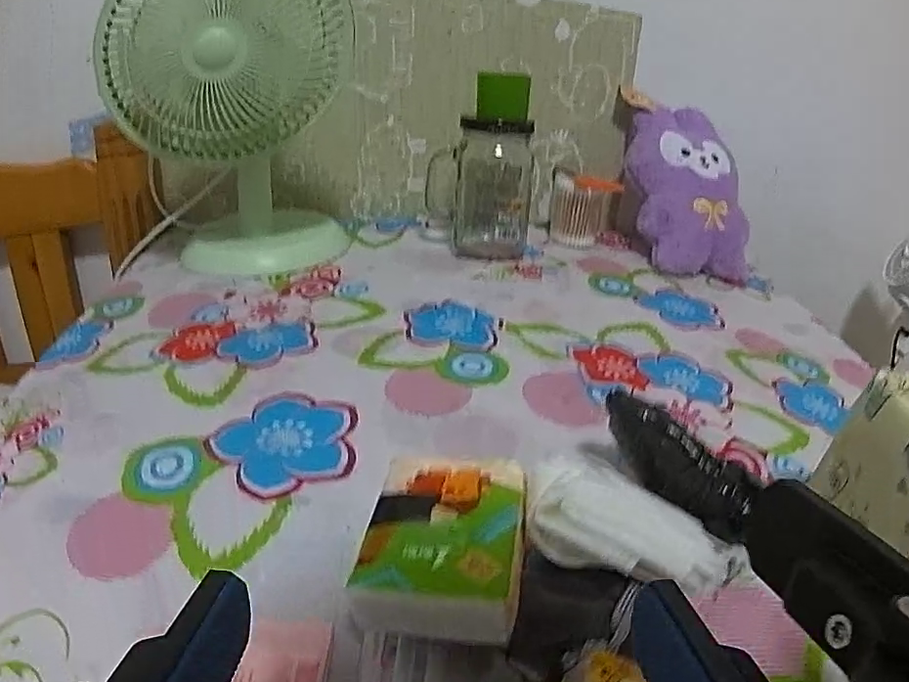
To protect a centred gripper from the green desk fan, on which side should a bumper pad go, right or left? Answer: left
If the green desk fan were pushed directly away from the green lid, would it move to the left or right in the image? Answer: left
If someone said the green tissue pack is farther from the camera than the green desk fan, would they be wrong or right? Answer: wrong
